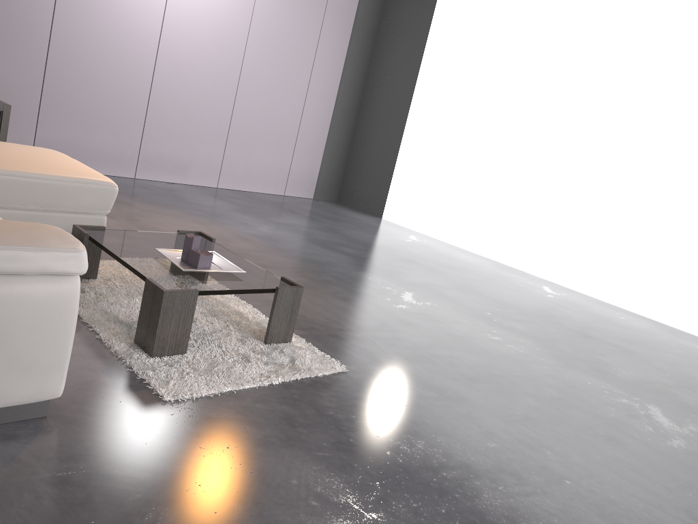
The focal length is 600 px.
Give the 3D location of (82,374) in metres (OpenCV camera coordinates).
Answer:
(-0.91, 0.49, 2.07)

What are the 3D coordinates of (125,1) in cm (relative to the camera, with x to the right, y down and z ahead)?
(-210, -216, 566)

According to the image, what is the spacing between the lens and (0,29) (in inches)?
198

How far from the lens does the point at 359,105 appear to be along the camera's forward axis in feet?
26.7

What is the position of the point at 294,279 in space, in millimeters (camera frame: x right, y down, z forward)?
(-351, 306, 3915)

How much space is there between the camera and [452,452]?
2159mm

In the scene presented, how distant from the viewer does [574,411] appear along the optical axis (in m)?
2.83

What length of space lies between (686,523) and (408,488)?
101cm

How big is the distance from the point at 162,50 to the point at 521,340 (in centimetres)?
446

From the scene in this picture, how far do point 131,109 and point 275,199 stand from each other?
1927 millimetres

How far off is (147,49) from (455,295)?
3.85m

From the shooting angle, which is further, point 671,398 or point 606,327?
point 606,327

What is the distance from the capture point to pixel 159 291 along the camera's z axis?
2.27m

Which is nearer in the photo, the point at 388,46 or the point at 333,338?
the point at 333,338

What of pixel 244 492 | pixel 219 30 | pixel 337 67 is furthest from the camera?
pixel 337 67

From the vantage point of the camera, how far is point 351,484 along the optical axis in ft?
5.97

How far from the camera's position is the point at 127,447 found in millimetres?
1727

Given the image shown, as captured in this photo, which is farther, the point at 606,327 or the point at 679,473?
the point at 606,327

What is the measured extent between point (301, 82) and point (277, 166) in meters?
1.06

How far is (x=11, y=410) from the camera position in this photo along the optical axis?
1702mm

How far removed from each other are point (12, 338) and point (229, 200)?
15.5 ft

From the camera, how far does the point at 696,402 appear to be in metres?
3.41

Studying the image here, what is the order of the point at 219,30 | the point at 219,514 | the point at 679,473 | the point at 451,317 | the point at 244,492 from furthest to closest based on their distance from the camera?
the point at 219,30 > the point at 451,317 > the point at 679,473 > the point at 244,492 > the point at 219,514
